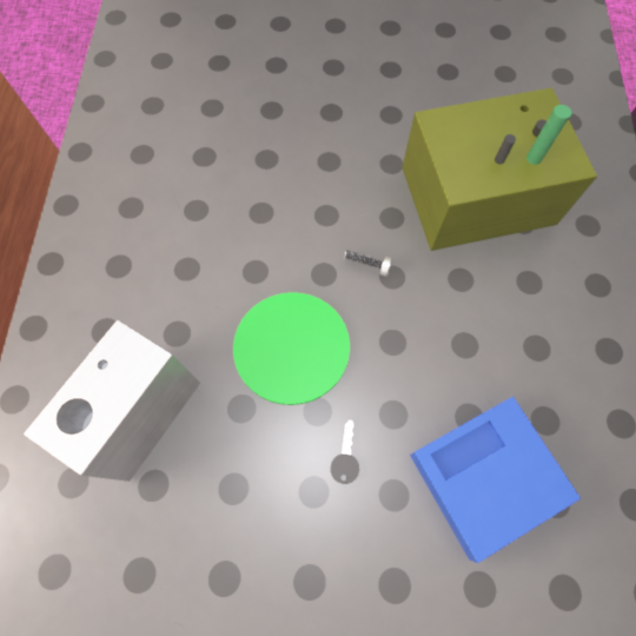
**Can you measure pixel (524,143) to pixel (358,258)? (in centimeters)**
15

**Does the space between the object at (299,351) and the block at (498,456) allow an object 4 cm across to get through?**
yes

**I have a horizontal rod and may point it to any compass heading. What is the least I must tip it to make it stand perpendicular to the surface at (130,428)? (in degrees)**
0

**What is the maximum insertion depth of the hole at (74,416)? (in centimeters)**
4

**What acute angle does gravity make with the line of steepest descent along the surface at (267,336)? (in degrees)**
90

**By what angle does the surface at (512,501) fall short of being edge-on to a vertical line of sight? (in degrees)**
90

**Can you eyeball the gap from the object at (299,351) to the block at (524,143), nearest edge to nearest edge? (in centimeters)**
10

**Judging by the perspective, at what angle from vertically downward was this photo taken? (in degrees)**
21

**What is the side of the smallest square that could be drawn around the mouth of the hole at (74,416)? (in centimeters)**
2

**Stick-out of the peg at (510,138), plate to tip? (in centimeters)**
2

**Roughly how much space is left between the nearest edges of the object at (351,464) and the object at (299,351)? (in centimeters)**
3

